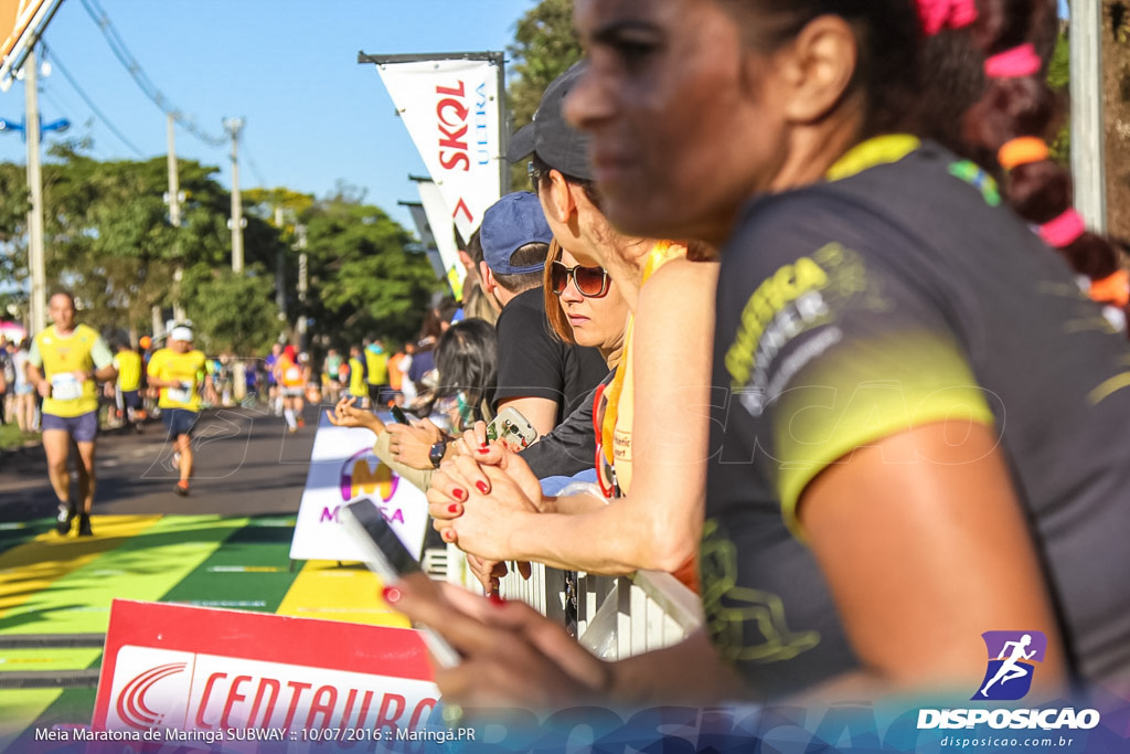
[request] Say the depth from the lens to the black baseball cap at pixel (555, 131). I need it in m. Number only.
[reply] 3.40
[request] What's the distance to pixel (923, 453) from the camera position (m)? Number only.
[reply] 1.98
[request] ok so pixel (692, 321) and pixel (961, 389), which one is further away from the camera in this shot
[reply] pixel (692, 321)
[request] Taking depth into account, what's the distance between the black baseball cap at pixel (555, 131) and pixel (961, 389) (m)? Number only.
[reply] 1.53
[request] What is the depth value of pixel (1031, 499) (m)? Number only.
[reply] 2.03
